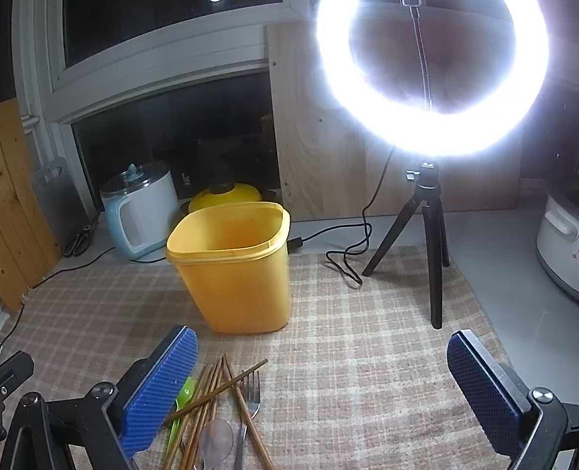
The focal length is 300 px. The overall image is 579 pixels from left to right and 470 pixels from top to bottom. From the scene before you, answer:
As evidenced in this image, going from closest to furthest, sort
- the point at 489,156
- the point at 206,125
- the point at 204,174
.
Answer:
the point at 489,156, the point at 206,125, the point at 204,174

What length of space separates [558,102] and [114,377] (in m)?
1.141

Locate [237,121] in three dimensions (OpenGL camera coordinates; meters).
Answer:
(-0.126, 0.265, -0.671)

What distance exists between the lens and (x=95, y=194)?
78.2 cm

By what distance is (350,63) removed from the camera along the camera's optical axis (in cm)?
31.1

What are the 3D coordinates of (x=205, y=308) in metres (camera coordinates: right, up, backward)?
(-0.108, -0.094, -0.370)

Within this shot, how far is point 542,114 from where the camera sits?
548 mm

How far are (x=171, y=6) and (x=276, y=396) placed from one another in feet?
2.472

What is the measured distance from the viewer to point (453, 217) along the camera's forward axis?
580mm

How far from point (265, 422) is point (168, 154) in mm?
662

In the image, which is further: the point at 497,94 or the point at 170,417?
the point at 170,417

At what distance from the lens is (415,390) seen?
0.282 meters

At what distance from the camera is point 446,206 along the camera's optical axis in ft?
1.971

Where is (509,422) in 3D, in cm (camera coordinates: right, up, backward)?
(5.7, -5.1, -5.3)

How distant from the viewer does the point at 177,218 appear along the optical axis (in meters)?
0.642

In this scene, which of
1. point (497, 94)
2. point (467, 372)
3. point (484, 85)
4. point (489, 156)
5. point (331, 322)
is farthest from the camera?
point (489, 156)

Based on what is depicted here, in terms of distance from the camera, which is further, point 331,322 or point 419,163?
point 331,322

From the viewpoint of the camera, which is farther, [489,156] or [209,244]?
[489,156]

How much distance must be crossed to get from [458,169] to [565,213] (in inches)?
11.24

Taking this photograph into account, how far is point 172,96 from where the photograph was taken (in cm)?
63.7

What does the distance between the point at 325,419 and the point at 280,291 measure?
159mm

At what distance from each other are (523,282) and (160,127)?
844mm

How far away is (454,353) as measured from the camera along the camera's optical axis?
0.306 ft
